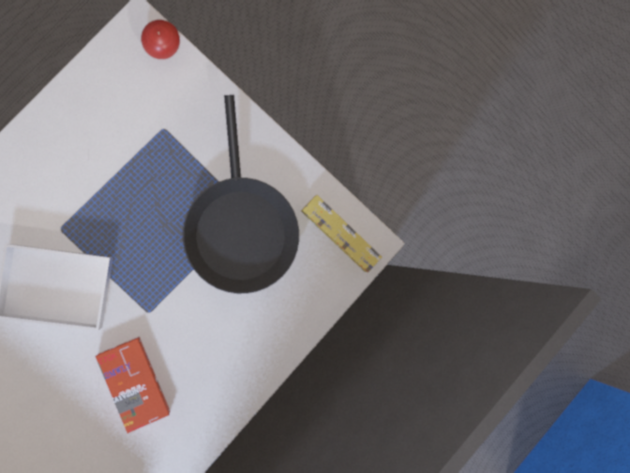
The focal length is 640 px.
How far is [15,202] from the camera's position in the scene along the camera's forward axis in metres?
1.285

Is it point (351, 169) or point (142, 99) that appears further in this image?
point (351, 169)

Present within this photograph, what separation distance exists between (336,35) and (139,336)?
1.201 metres

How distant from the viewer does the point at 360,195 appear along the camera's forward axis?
80.89 inches

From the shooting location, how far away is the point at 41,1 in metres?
1.910

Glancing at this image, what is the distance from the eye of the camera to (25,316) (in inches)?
50.12

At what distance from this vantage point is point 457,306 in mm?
1191

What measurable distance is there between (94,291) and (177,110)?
413mm

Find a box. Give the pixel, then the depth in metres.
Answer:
(341, 234), 1.350 metres

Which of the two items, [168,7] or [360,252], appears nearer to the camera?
[360,252]

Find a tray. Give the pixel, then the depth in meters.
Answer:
(52, 287), 1.291 meters

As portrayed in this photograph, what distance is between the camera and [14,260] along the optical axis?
1280 millimetres

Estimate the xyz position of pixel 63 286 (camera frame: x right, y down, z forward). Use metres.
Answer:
(-0.512, 0.102, 1.294)

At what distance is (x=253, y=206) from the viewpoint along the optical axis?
1.355 m

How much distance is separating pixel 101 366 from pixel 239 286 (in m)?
0.316

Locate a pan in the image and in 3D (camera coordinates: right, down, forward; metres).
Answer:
(240, 227), at (-0.157, -0.019, 1.350)

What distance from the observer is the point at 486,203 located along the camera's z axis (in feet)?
6.955

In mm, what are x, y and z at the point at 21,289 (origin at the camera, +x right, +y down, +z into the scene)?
(-593, 107, 1281)

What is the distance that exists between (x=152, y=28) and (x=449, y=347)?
0.832 metres
